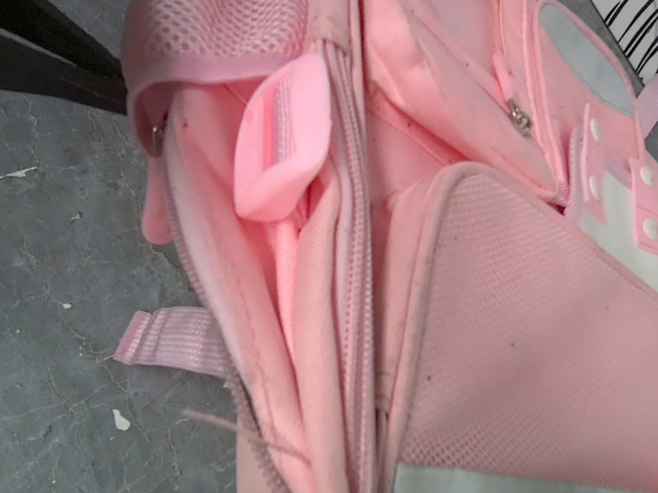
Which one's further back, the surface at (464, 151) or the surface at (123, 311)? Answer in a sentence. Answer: The more distant is the surface at (123, 311).
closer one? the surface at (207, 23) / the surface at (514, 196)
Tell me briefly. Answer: Looks like the surface at (207, 23).
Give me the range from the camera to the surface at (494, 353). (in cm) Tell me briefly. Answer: 13.8cm, roughly.
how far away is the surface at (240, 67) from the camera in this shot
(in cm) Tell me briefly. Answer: About 13.6cm from the camera.
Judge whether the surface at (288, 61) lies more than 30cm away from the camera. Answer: no
